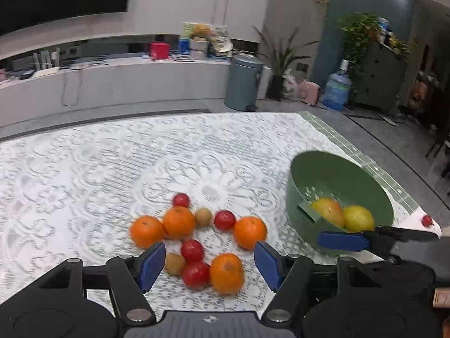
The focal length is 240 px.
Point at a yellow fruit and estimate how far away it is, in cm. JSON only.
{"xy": [328, 207], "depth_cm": 31.7}
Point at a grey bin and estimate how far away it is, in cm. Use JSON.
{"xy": [246, 69], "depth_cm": 152.7}
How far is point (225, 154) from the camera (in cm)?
49.2
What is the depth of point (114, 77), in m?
1.430
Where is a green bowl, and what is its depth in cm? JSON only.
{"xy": [317, 174], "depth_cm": 41.4}
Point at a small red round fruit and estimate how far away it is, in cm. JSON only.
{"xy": [191, 250], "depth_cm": 28.1}
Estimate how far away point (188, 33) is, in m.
1.605
